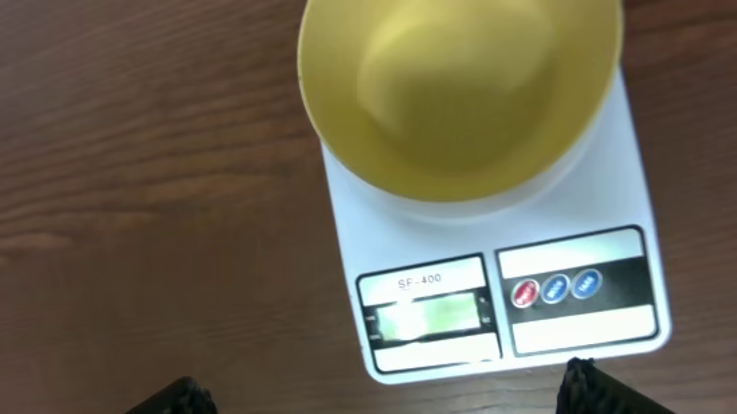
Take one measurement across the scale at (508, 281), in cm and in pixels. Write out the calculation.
Real span: about 15.1 cm
Opposite edges: (345, 275), (651, 209)
Apparent span = sqrt((651 - 345)^2 + (275 - 209)^2) = 313 px
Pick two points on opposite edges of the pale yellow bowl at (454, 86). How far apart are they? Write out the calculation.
Real span: about 11.0 cm
Opposite edges: (304, 100), (603, 100)
Apparent span = 603 - 304 = 299 px
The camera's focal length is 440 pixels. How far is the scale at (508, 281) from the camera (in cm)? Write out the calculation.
Distance = focal length * real span / apparent span = 440 * 15.1 / 313 = 21.2 cm
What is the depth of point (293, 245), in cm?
26.2
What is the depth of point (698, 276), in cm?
21.4
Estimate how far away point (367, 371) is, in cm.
25.1
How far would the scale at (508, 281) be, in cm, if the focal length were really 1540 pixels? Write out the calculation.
Distance = focal length * real span / apparent span = 1540 * 15.1 / 313 = 74.3 cm
